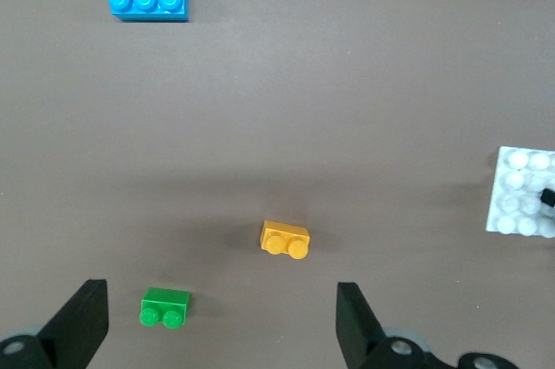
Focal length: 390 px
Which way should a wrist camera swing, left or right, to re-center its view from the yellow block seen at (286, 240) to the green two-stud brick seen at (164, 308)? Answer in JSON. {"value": "left"}
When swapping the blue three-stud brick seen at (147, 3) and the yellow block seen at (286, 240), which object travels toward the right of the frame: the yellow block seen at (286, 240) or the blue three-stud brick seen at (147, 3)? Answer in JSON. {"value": "the blue three-stud brick"}
